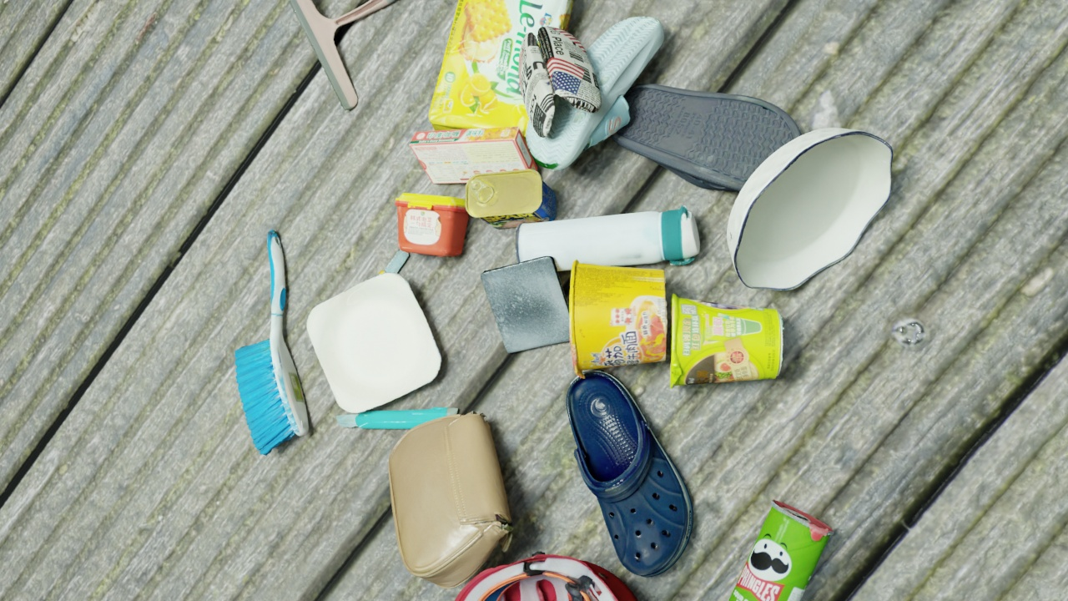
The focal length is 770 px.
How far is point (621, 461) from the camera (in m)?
0.862
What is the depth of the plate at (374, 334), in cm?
104.6
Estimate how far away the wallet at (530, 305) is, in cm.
97.7
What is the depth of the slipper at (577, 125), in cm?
96.2
